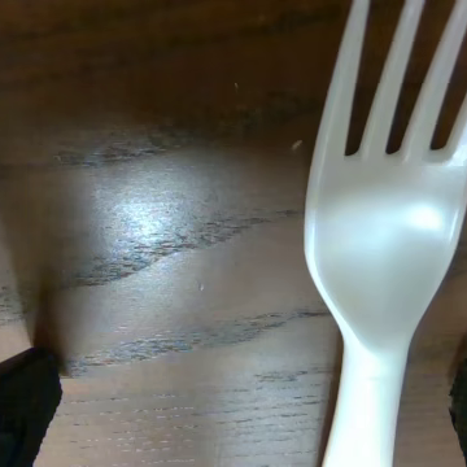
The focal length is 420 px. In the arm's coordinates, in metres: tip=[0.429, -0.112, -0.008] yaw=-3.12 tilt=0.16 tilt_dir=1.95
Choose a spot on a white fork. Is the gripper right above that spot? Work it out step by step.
White fork: pixel (387, 199)
Spot straight below the gripper: (250, 376)
Error right in the image ≈ 0.022 m
Error up in the image ≈ 0.049 m
Image right, in the arm's axes = (cos(yaw), sin(yaw)) = (cos(-3.12), sin(-3.12)) = (-1.000, -0.022)
Image up, in the arm's axes = (-sin(yaw), cos(yaw)) = (0.022, -1.000)
Move = error right · image right + error up · image up = 0.022 · (-1.000, -0.022) + 0.049 · (0.022, -1.000) = (-0.021, -0.049) m
Target = tip + move = (0.429, -0.112) + (-0.021, -0.049) = (0.408, -0.161) m
Distance to move = √((-0.021)² + (-0.049)²) = 0.053 m
Lined up (within 0.02 m)? 0.053 ≥ 0.02, so no
